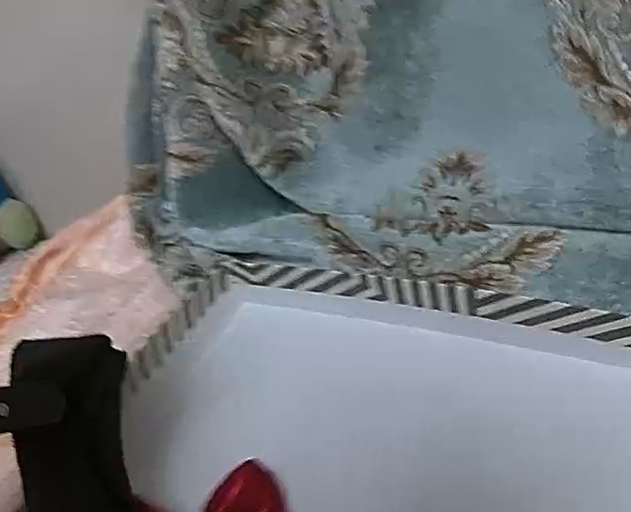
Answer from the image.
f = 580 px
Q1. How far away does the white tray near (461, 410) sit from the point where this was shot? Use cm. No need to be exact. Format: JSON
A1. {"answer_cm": 28}

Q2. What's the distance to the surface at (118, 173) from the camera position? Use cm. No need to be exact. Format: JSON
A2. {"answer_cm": 66}

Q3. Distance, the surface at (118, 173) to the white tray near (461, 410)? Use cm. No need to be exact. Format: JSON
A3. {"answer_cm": 52}

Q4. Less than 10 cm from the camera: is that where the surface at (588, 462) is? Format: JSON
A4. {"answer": false}

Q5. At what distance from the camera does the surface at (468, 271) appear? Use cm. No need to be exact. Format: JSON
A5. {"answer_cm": 36}

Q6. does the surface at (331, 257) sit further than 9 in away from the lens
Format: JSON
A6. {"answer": true}

